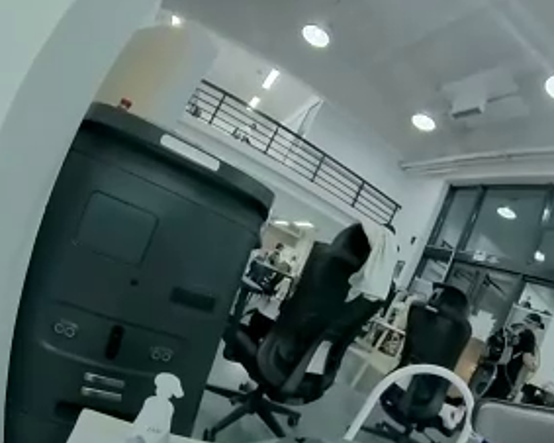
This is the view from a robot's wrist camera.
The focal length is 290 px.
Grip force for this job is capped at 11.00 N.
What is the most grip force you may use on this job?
I may use at most 11.00 N of grip force.
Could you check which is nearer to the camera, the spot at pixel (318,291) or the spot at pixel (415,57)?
The spot at pixel (318,291).
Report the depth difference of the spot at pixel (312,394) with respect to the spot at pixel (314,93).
-511cm.
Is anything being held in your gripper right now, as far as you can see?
No, I can't see anything being held in my gripper.
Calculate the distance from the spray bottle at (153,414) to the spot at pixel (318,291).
82cm.
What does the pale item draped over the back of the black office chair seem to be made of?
Soft fabric
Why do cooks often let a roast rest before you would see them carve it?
Resting helps the meat keep its juices when it is cut.
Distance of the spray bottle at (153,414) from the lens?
36cm.
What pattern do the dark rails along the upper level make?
Long parallel lines with upright posts
